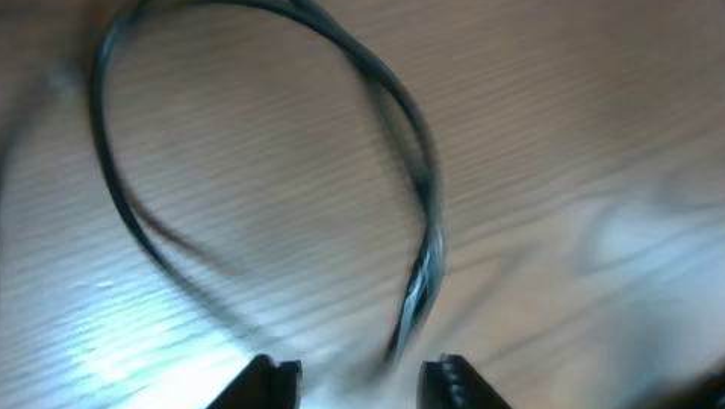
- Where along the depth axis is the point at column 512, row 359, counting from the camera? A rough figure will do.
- The camera is 0.31 m from the point at column 512, row 359.
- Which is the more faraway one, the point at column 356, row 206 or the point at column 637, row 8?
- My answer is the point at column 637, row 8.
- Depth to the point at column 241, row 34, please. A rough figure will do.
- It's 0.21 m away.
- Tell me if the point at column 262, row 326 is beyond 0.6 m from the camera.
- No
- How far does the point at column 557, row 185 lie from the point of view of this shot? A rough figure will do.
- 0.31 m.
